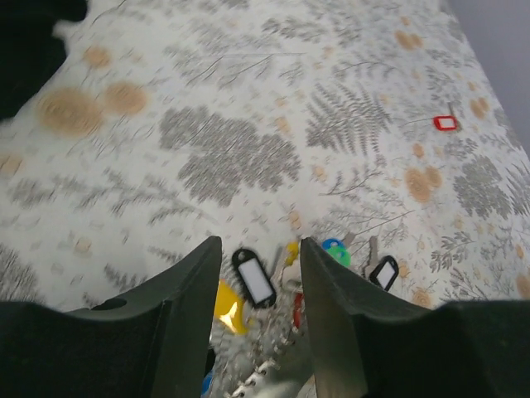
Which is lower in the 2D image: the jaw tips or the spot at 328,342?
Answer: In the 2D image, the spot at 328,342 appears lower than the jaw tips.
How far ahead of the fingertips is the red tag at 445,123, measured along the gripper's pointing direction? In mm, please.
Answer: 308 millimetres in the pointing direction.
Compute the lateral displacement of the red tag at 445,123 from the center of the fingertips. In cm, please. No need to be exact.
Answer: Estimate: 27 centimetres right.
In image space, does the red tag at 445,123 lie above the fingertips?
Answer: Yes.
